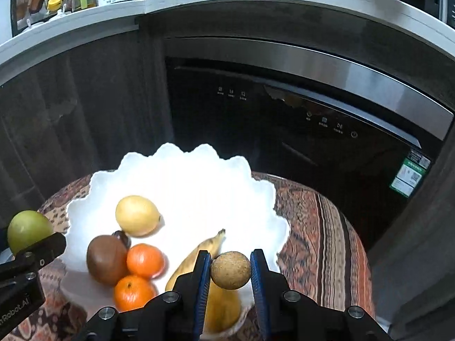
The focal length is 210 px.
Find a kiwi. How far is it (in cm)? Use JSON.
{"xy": [107, 264], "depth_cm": 19.8}
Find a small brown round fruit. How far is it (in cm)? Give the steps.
Location: (230, 269)
Edge pixels: (230, 251), (230, 290)
Size in the image = 290 − 251 = 39 px
Physical size ≈ 2.3 cm
Distance from the camera = focal length × physical size / size in the image = 210 × 2.3 / 39 = 12.4 cm
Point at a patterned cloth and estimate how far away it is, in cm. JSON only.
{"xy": [324, 231], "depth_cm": 29.4}
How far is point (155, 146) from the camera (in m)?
0.600
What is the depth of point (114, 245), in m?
0.216
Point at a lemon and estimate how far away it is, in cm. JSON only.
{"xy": [138, 215], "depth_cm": 25.2}
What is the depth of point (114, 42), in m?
0.327
